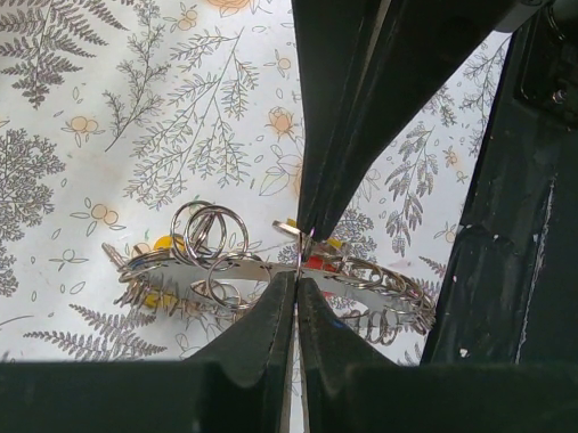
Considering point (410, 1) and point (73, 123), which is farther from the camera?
point (73, 123)

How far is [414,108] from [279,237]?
207 millimetres

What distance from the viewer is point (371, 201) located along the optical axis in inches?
12.65

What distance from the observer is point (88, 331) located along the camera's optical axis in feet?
0.852

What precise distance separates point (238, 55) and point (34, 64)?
13.5cm

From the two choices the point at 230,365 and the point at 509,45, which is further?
the point at 509,45

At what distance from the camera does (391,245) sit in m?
0.315

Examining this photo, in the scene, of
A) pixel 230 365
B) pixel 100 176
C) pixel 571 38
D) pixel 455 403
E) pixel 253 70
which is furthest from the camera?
pixel 571 38

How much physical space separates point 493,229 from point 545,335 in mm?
87

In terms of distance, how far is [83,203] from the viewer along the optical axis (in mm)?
279

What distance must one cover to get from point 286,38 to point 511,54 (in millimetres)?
203

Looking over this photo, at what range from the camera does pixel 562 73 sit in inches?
15.25

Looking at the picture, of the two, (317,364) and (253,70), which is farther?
(253,70)

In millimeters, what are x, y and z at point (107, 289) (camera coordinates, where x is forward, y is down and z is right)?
(268, 44, -108)

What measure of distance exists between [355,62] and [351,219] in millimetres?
222

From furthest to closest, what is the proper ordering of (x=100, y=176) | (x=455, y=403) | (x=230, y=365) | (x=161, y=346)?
(x=100, y=176) > (x=161, y=346) > (x=230, y=365) > (x=455, y=403)

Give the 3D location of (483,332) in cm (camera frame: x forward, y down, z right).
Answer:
(31.3, 8.3, 14.0)

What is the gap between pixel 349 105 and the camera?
0.349 ft

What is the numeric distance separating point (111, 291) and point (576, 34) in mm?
429

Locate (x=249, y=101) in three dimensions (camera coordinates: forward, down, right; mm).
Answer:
(322, -81, -28)

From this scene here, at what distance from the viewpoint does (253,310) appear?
0.354 feet

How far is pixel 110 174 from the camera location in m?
0.287

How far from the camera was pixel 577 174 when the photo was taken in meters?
0.369
